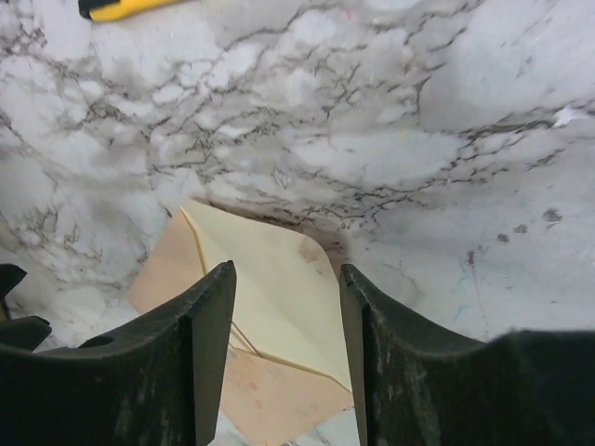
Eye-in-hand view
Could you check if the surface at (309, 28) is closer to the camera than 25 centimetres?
Yes.
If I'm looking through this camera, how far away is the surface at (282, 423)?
25.1 centimetres.
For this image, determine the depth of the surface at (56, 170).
28.3 centimetres.
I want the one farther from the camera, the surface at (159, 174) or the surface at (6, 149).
The surface at (6, 149).
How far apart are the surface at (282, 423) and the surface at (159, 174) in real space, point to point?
18.8 centimetres.
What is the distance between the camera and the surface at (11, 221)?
34.1 centimetres.
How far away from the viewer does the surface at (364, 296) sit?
10.5 centimetres.
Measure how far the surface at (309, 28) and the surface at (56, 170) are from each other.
23.4 centimetres.
